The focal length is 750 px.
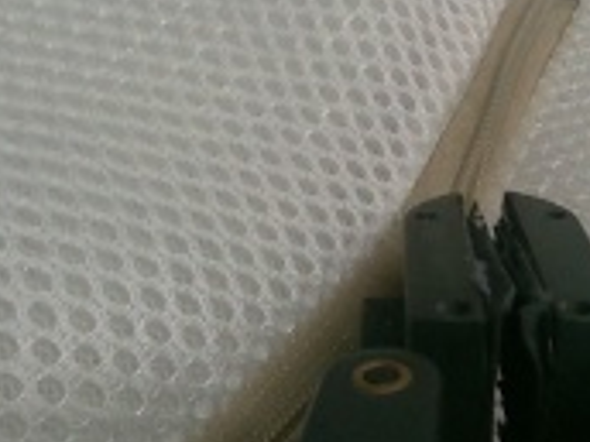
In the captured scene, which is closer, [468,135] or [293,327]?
[293,327]

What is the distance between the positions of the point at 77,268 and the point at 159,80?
0.039 meters

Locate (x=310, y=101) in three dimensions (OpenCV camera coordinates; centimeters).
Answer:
(0.3, -1.7, 10.6)

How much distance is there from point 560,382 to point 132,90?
0.076m

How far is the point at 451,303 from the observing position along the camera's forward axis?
0.250 feet

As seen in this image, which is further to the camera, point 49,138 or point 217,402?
point 49,138

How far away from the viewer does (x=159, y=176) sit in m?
0.109

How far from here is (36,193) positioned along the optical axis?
0.106m

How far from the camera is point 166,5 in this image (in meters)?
0.123

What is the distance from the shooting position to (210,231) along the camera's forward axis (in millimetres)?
92

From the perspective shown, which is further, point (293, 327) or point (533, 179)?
point (533, 179)

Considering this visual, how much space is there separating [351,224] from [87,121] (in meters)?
0.043

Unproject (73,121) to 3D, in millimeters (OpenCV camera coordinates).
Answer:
(-31, -14, 112)

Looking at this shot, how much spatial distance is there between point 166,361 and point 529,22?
0.324 ft

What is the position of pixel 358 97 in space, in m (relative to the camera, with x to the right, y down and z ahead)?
(0.010, -0.018, 0.109)

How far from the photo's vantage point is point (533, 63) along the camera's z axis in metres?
0.132

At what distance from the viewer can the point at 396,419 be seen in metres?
0.063

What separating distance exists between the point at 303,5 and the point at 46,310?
6.9 centimetres

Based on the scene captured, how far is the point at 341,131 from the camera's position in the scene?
104mm

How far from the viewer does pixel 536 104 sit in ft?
0.419

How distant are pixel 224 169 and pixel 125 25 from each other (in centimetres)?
3.6
